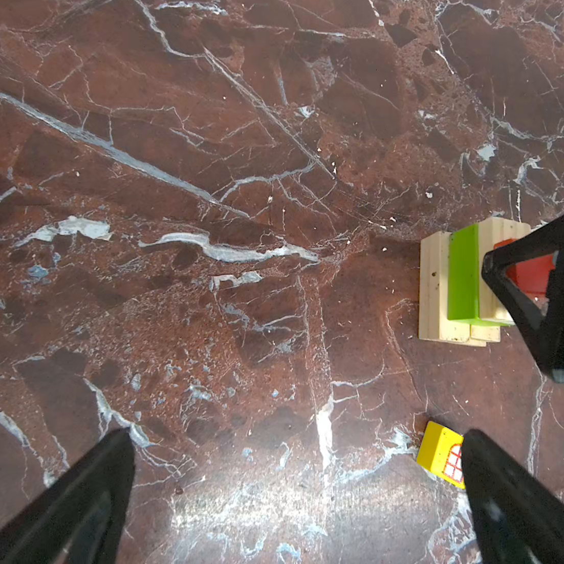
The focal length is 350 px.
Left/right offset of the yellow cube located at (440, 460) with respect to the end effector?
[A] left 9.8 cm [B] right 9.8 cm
B
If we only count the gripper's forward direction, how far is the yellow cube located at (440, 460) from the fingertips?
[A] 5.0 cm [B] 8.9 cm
B
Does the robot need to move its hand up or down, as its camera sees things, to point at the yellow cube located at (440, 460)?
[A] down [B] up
A
